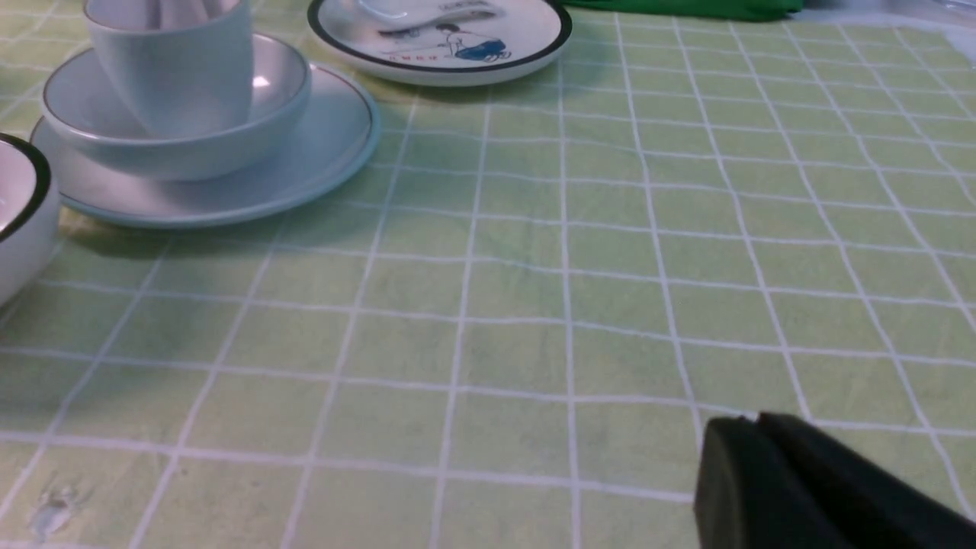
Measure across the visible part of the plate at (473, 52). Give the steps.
Real size ≈ 16.3 cm
Edges: (325, 43), (566, 43)
Size in pixels = 566 - 325 = 241 px
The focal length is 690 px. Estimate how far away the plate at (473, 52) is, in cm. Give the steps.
Depth = focal length × real size / size in pixels = 690 × 16.3 / 241 = 46.7 cm
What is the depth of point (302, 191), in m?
0.343
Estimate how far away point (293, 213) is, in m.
0.359
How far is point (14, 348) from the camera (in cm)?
28.1
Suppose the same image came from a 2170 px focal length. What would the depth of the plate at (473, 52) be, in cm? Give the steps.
Depth = focal length × real size / size in pixels = 2170 × 16.3 / 241 = 146.8 cm
